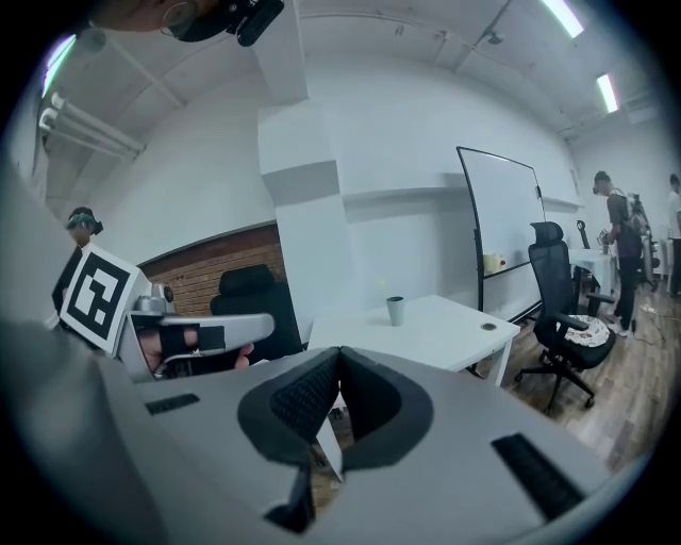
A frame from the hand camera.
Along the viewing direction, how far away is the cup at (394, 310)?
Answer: 668 millimetres
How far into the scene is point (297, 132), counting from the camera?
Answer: 706 millimetres
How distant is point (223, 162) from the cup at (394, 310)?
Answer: 1464 millimetres
